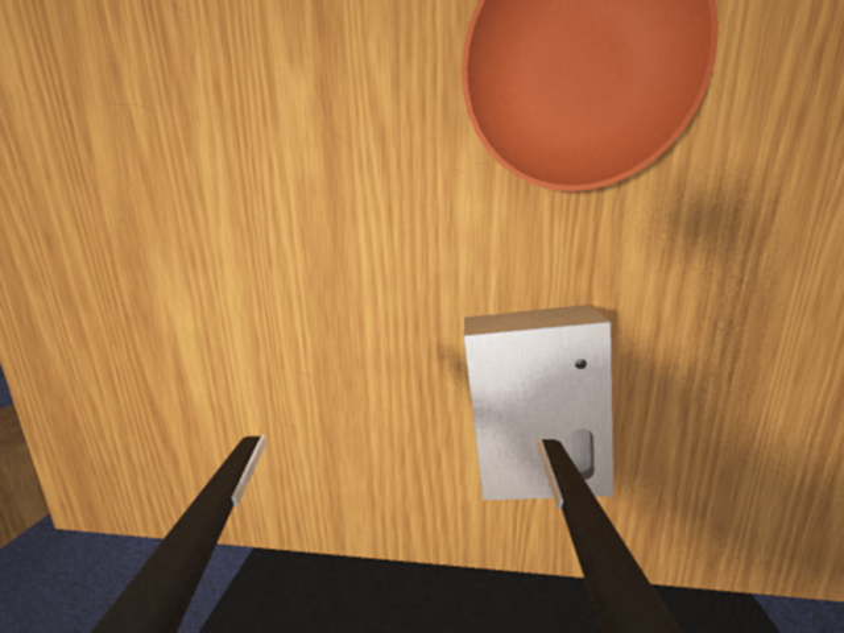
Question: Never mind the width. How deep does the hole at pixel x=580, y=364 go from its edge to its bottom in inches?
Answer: approximately 0.3 in

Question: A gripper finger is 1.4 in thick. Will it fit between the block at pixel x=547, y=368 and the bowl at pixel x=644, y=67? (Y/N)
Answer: Y

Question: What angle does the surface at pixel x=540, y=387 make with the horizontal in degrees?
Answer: approximately 0 degrees

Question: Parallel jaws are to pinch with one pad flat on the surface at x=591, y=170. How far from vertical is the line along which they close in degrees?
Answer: approximately 48 degrees

